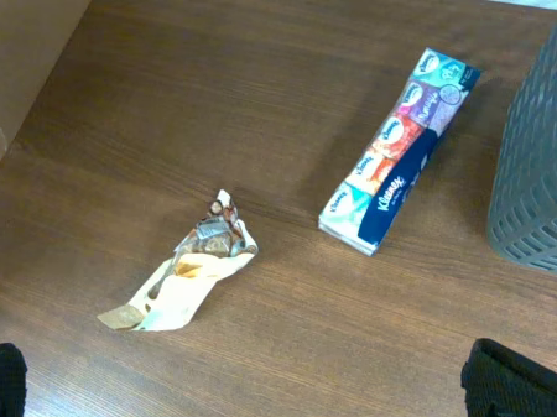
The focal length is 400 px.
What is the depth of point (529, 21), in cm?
56.8
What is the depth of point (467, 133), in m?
0.53
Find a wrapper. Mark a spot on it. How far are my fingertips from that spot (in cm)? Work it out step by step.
Where the fingertips would meet: pixel (259, 366), depth: about 9.5 cm
Wrapper: pixel (217, 249), depth: about 45.0 cm
Ahead = object depth - fingertip depth = 45.0 - 9.5 = 35.5 cm
Right of the fingertips: about -5.1 cm
Down from the fingertips: about -0.5 cm
Straight-line distance = sqrt(ahead^2 + right^2 + down^2) = sqrt(35.5^2 + (-5.1)^2 + (-0.5)^2) = 35.9 cm
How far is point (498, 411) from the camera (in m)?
0.08
